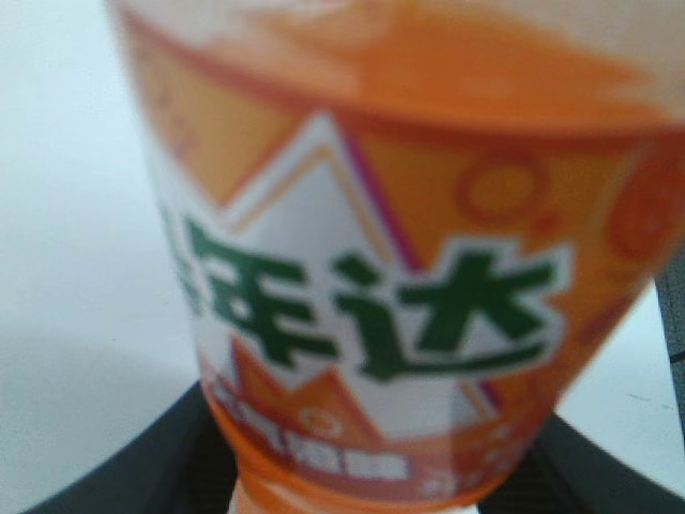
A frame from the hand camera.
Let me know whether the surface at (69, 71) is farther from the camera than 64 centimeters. no
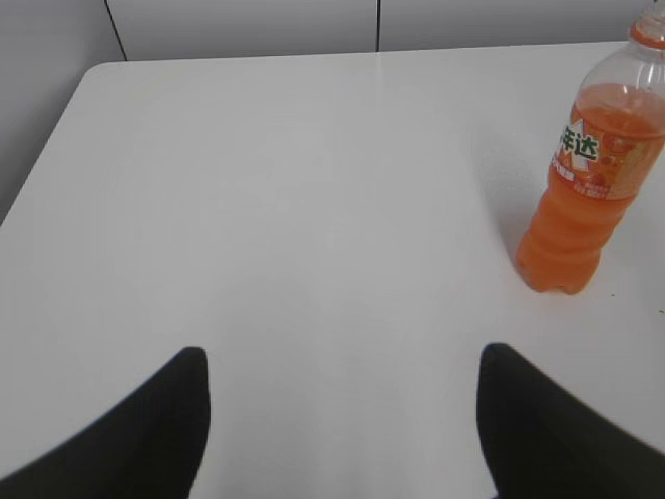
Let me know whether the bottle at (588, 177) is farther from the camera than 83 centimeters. no
